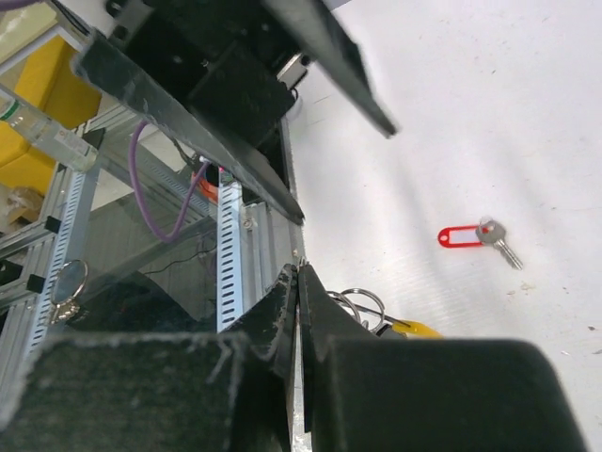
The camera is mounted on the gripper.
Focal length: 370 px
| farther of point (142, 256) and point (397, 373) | Point (142, 256) |
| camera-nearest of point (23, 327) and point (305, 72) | Point (305, 72) |
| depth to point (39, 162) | 2238 mm |
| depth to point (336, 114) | 517 mm |
